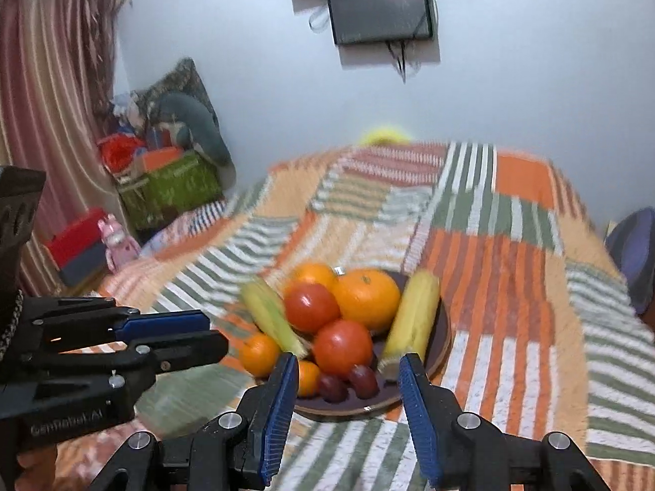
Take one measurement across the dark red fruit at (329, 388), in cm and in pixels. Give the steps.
Actual size ≈ 2.6 cm
Edges: (317, 386), (348, 392)
Size in the image = √((348 − 317)² + (392 − 386)²) = 32 px
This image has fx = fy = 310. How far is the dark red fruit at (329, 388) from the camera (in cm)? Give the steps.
Depth = focal length × actual size / size in the image = 310 × 2.6 / 32 = 25.2 cm
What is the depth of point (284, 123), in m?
1.343
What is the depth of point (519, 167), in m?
0.514
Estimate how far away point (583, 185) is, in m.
1.012
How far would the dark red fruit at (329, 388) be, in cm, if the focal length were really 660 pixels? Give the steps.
Depth = focal length × actual size / size in the image = 660 × 2.6 / 32 = 53.6 cm
